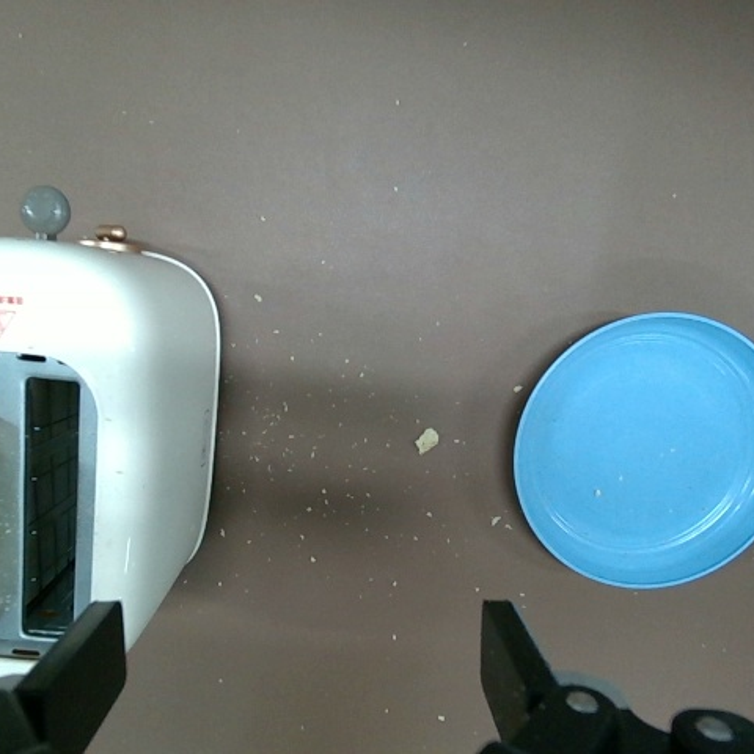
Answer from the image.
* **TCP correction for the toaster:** Left 10.3 cm; up 7.3 cm.
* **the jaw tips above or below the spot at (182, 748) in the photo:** Above.
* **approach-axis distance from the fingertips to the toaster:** 11.3 cm.
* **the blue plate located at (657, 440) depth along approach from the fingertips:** 27.8 cm.
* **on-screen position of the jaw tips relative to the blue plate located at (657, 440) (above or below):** Below.
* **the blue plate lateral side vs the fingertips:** Right.
